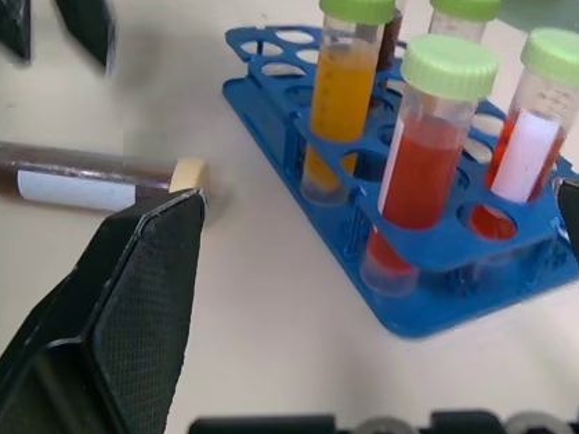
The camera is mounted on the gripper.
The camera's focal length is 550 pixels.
| the spot at (299,205) z distance from camera (meters) | 0.30 |
| camera range to the spot at (513,376) (meters) | 0.22 |
| the spot at (180,339) or the spot at (4,154) nearer camera | spot at (180,339) |
| depth to the spot at (84,369) (meters) | 0.06 |
| the spot at (136,319) depth (meters) | 0.07 |
| the spot at (241,138) distance from lens (meters) | 0.34 |
| 3D distance between the spot at (136,319) and the spot at (84,369) (meters) | 0.01 |
